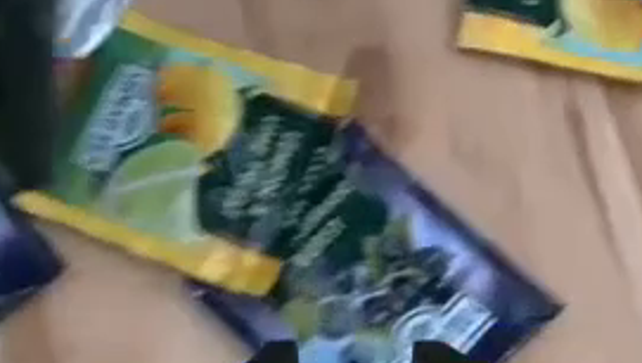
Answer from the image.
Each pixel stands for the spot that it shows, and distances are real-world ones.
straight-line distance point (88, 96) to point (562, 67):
5.3 inches.
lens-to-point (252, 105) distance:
8.5 inches.
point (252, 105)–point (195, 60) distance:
0.9 inches.
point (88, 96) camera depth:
8.6 inches.
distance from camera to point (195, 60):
8.8 inches.
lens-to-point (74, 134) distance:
8.4 inches.
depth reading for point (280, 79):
8.6 inches.
